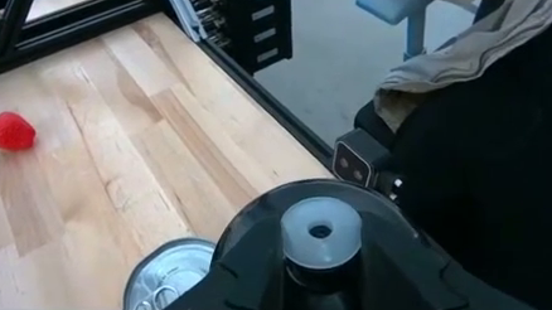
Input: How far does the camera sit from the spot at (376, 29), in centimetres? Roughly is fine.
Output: 195 centimetres
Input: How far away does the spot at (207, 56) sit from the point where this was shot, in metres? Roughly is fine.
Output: 0.54 metres
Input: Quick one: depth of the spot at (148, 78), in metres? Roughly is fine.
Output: 0.51 metres
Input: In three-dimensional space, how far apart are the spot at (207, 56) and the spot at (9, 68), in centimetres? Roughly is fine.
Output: 26 centimetres
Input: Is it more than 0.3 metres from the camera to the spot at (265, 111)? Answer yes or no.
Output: yes
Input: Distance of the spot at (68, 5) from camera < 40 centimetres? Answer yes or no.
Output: no
